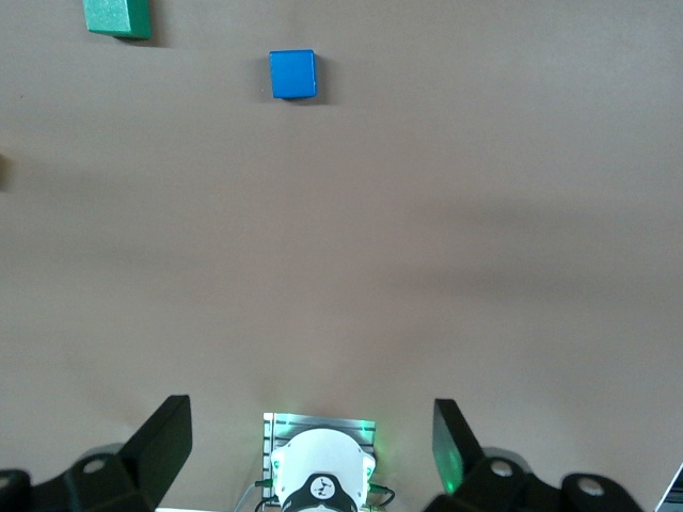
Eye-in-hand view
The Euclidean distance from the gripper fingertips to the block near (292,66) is 41.6 cm.
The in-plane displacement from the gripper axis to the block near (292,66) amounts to 4.5 cm left and 24.1 cm up.
